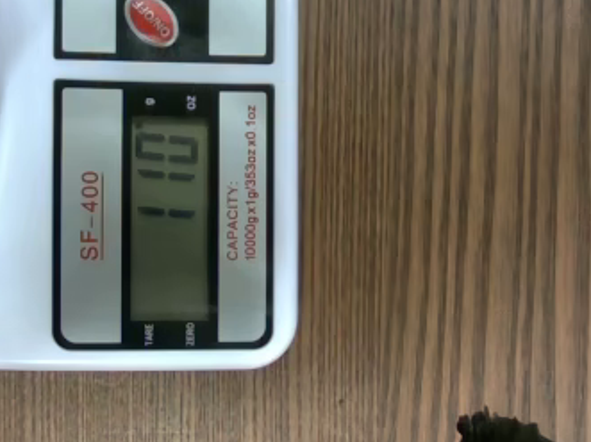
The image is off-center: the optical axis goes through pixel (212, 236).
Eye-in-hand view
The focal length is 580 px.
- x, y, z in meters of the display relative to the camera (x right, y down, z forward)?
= (-0.011, -0.016, 0.147)
